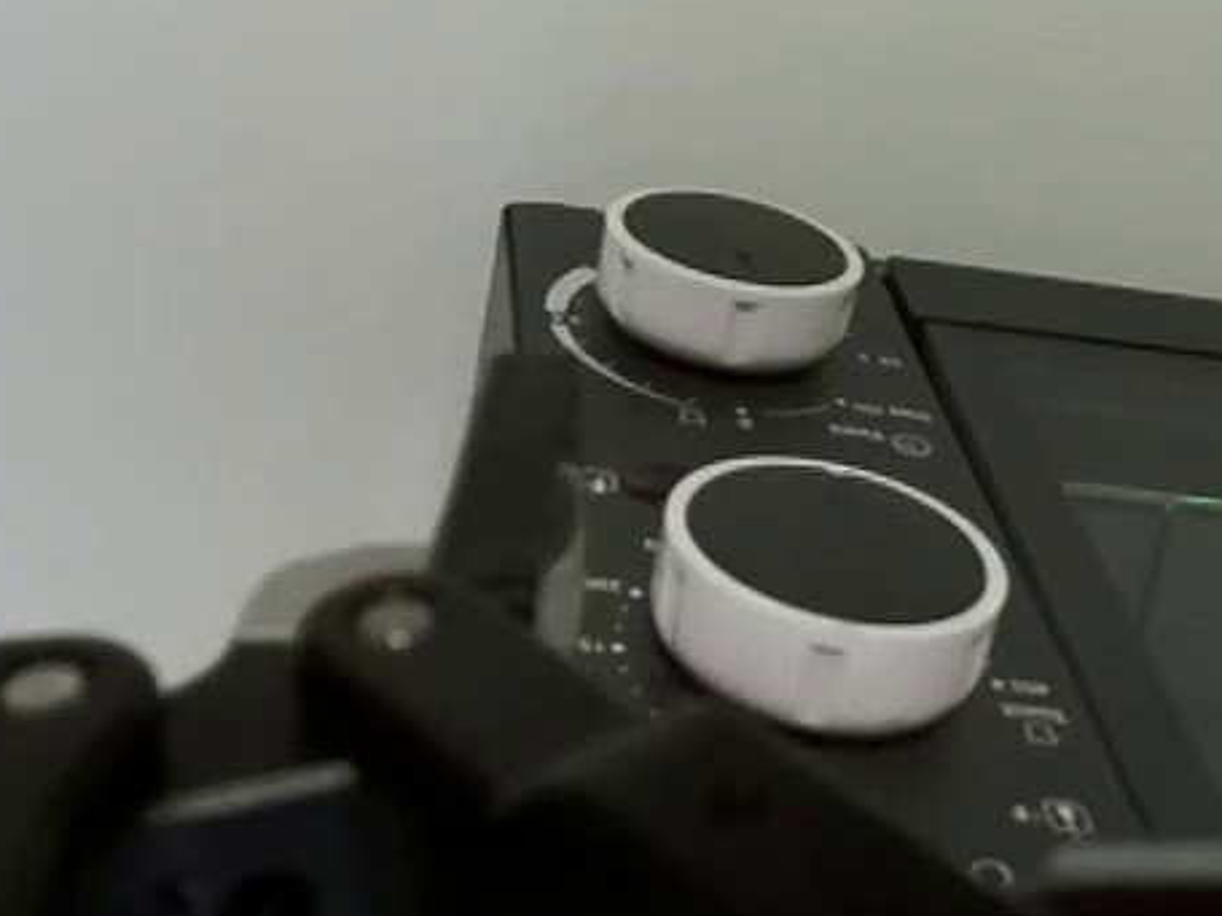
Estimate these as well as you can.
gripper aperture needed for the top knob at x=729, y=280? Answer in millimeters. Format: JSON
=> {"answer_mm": 39}
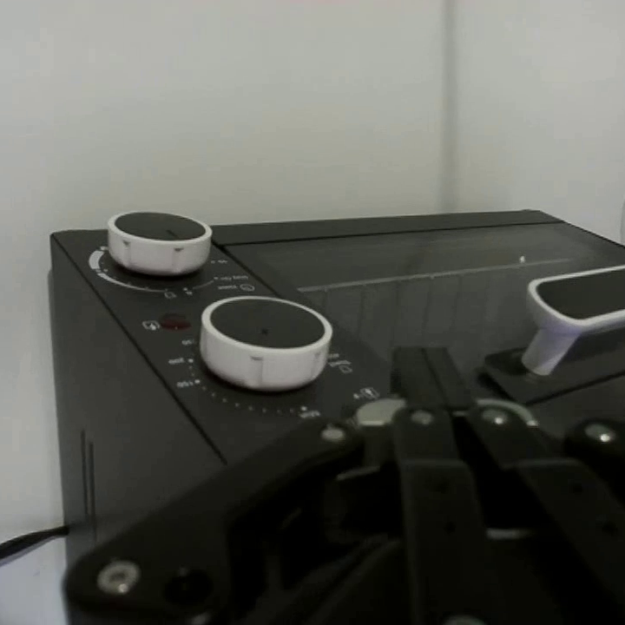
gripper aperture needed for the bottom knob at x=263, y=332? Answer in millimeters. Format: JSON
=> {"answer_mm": 38}
